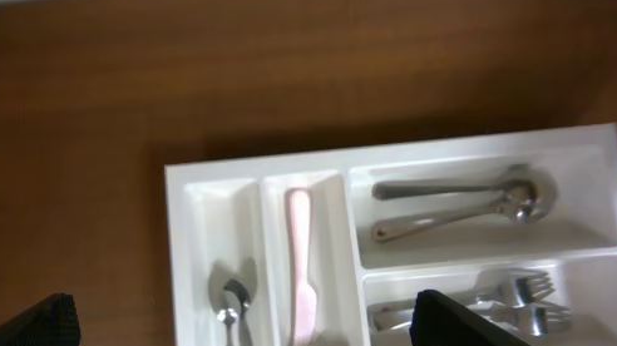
**Question:** Relative to the hand, does the metal spoon at column 235, row 287 fall on the left or right?
**Answer:** left

**Question:** Advance the TCP 60 cm along its approach direction: would it remain short of the metal spoon at column 235, row 287? Answer yes or no.
**Answer:** no

